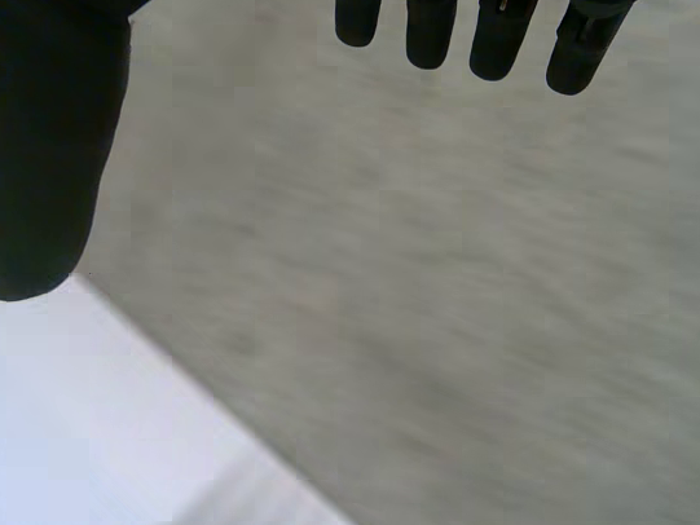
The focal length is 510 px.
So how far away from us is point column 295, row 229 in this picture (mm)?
525 millimeters
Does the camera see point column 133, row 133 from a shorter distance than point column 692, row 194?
No
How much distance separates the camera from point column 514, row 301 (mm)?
482 millimeters
